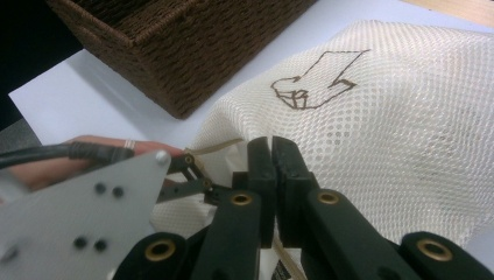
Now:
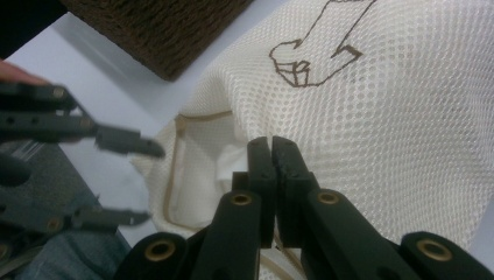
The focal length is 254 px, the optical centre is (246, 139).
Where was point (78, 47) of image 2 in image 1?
[91, 82]
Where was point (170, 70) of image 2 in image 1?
[183, 109]
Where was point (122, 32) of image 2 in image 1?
[145, 74]
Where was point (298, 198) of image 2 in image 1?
on the gripper
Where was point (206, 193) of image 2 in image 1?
hidden
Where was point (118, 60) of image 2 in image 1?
[130, 96]
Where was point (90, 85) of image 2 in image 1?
[101, 119]
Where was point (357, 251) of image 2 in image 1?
on the gripper
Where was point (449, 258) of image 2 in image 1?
on the gripper
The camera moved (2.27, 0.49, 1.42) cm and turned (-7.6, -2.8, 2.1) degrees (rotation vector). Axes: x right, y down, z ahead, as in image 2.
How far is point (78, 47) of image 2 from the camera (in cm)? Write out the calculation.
Same point in image 1: (91, 82)
Lens distortion: small
With the camera's turn undone = (91, 82) rotated by (7.6, 2.8, -2.1) degrees = (100, 53)
Shift in x = 100 − 78 = 22 px
Pixels from centre = 100 − 246 = -146 px
Depth = (focal length × move right − pixels from centre × move ahead) / shift = (254 × 2.27 − (-146) × 1.42) / 22 = (576.58 − (-207.32)) / 22 = 783.9 / 22 = 35.6 cm
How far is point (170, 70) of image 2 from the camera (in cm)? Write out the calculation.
Same point in image 1: (183, 109)
Lens distortion: small
With the camera's turn undone = (183, 109) rotated by (7.6, 2.8, -2.1) degrees = (193, 77)
Shift in x = 193 − 170 = 23 px
Pixels from centre = 193 − 246 = -53 px
Depth = (focal length × move right − pixels from centre × move ahead) / shift = (254 × 2.27 − (-53) × 1.42) / 23 = (576.58 − (-75.26)) / 23 = 651.84 / 23 = 28.3 cm
